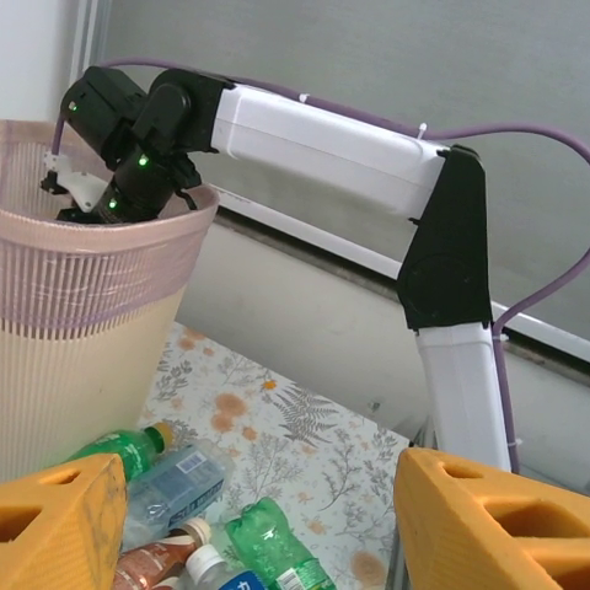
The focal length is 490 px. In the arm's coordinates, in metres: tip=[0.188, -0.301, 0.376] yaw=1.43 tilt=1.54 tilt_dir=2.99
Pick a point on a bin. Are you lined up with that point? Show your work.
Bin: at (22, 368)
Going straight down, the gripper lands: below the image
Offset right in the image ≈ -0.146 m
Offset up in the image ≈ 0.263 m
Image right, in the arm's axes = (cos(yaw), sin(yaw)) = (cos(1.43), sin(1.43)) = (0.140, 0.990)
Image up, in the arm's axes = (-sin(yaw), cos(yaw)) = (-0.990, 0.140)
Move = offset right × image right + offset up × image up = -0.146 × (0.140, 0.990) + 0.263 × (-0.990, 0.140) = (-0.281, -0.108) m
New position = tip + move = (0.188, -0.301) + (-0.281, -0.108) = (-0.093, -0.409) m
Length of the move = √((-0.281)² + (-0.108)²) = 0.301 m
Lined up (within 0.02 m)? 0.301 ≥ 0.02, so no
